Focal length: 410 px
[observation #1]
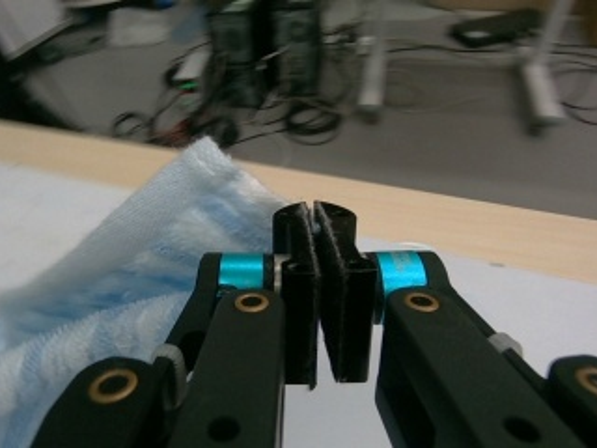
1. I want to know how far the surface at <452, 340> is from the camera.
6 cm
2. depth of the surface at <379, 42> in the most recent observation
164 cm
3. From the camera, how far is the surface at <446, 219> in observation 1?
29 cm
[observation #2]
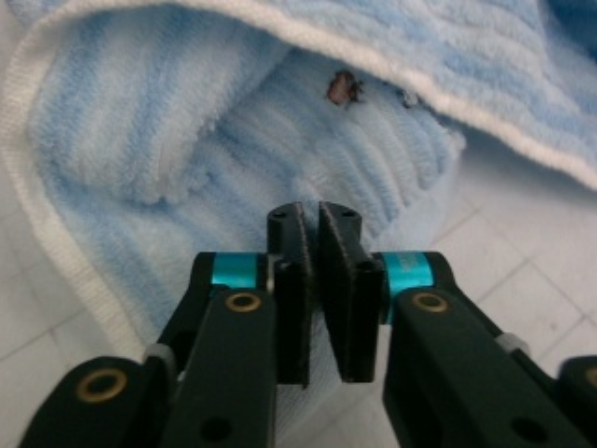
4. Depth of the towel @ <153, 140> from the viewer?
11 cm
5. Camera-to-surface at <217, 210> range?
10 cm
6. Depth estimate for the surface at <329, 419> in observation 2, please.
9 cm
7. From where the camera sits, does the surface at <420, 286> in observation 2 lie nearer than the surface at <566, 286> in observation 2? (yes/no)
yes
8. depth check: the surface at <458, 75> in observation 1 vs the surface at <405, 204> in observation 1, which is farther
the surface at <458, 75> in observation 1
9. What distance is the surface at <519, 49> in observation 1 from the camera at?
182 cm
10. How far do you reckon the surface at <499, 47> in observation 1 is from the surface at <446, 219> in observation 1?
193 cm
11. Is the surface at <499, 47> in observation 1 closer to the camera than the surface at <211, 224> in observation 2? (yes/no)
no
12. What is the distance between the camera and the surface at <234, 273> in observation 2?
8 cm
